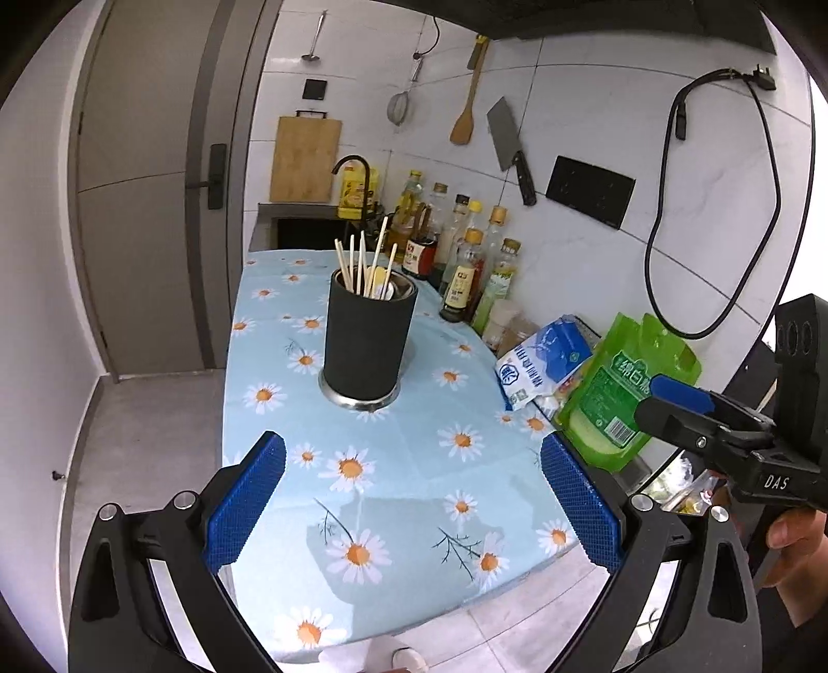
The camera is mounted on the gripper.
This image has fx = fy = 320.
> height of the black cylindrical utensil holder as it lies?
about 15.4 centimetres
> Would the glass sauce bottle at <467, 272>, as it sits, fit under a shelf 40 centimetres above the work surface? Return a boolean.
true
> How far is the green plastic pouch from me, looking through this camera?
about 40.6 centimetres
